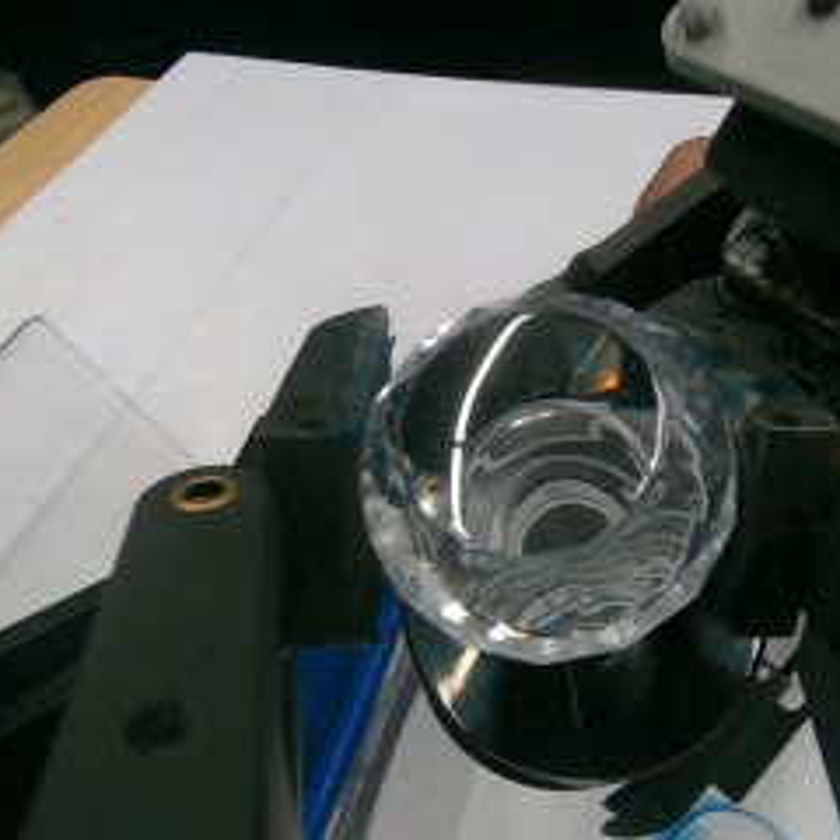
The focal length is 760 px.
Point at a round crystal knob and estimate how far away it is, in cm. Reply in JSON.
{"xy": [547, 470], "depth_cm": 8.7}
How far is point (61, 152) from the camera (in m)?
0.485
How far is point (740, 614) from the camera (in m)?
0.091
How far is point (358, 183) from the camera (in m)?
0.417
